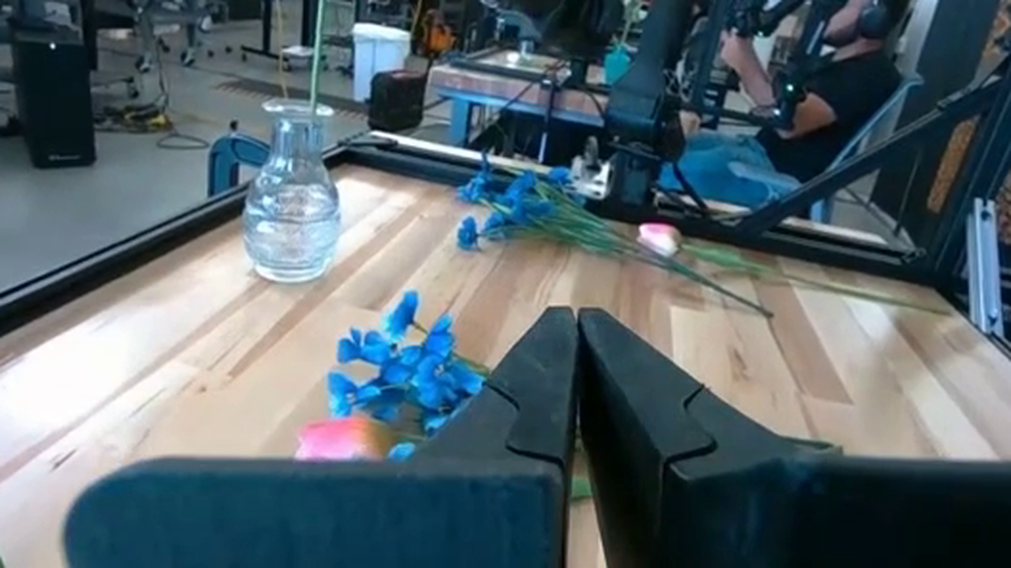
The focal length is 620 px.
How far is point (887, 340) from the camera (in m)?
0.560
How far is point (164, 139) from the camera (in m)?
3.505
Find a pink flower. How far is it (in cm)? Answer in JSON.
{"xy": [352, 438], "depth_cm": 29.3}
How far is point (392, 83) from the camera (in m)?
3.641
